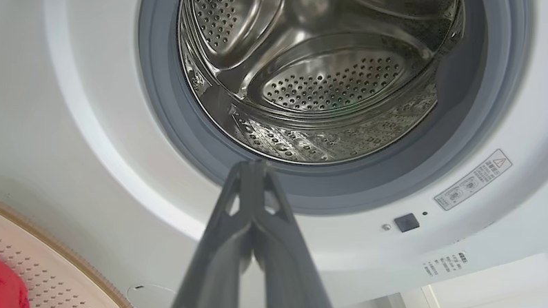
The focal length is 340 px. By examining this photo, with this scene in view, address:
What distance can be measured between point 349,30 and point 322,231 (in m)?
0.424

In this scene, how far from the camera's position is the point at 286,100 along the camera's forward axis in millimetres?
776

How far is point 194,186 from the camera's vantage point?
41.8cm

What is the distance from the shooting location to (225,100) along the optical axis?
29.25 inches

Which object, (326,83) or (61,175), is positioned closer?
(61,175)

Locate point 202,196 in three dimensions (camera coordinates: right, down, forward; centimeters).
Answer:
(-9.0, 5.3, 42.4)

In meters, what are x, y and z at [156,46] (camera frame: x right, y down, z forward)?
(-0.115, -0.104, 0.325)

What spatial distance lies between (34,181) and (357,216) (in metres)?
0.408

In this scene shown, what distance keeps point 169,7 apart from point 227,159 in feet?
0.586

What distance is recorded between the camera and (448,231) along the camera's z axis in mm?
401

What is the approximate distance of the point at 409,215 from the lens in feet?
1.332

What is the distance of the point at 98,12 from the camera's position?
31.1 cm

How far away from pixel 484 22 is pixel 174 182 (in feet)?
1.170

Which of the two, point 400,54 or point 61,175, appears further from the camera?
point 400,54

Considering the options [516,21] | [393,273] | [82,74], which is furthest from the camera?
[393,273]

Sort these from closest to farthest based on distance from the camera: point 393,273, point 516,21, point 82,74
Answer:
1. point 516,21
2. point 82,74
3. point 393,273

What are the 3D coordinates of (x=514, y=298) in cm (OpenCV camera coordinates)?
(142.2, 85.5, 205.1)

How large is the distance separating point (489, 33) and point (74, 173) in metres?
0.451

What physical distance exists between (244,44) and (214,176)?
1.319ft

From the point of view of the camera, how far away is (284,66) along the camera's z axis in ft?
2.393

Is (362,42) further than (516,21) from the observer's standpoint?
Yes

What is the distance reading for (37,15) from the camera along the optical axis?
0.298m

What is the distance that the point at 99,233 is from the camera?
458mm
